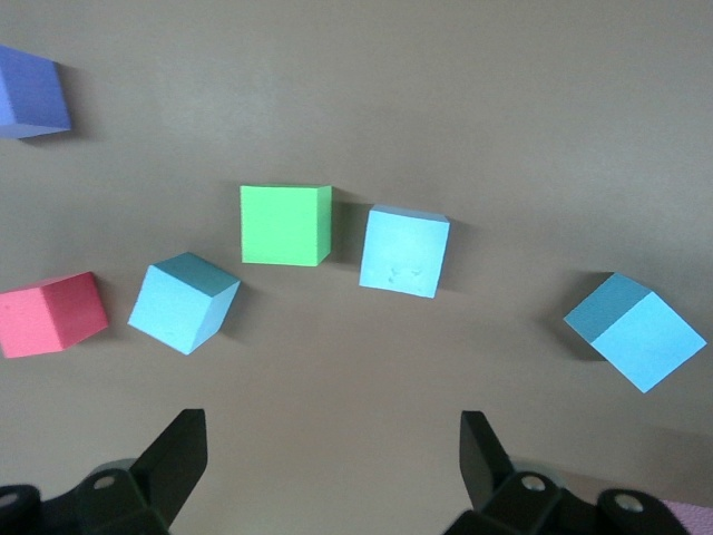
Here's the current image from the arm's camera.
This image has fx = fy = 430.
Q1. Could you tell me how far apart the spot at (269, 97) and the green foam cube at (287, 223) really are (centimeters)? Use a full sentence.
A1. The segment joining the spot at (269, 97) and the green foam cube at (287, 223) has a length of 12.2 centimetres.

Q2. What distance separates the spot at (683, 282) from the spot at (344, 373) (centimeters)? Use a full sentence.
A2. The direct distance between the spot at (683, 282) and the spot at (344, 373) works out to 31.4 centimetres.

Q3. I want to know how far the spot at (269, 97) is from the camera. Give it in centimeters. Use a full sentence.
A3. The camera sees the spot at (269, 97) at a depth of 37.2 centimetres.

Q4. Which is more close to camera, the green foam cube at (287, 223) or the spot at (469, 317)? Use a full sentence.
A4. Comparing the green foam cube at (287, 223) and the spot at (469, 317), the smaller distance from the camera belongs to the green foam cube at (287, 223).

